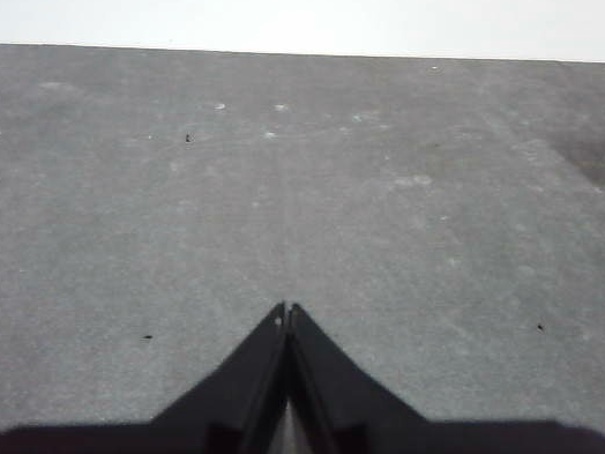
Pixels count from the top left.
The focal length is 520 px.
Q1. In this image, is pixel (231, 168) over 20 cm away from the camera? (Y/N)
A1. Y

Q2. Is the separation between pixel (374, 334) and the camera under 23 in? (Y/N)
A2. Y

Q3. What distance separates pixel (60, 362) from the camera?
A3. 25.6 cm

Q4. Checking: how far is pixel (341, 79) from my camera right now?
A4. 63.3 cm

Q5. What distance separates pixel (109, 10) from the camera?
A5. 64.6 cm

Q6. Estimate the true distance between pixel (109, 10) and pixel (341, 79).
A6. 30.3 cm

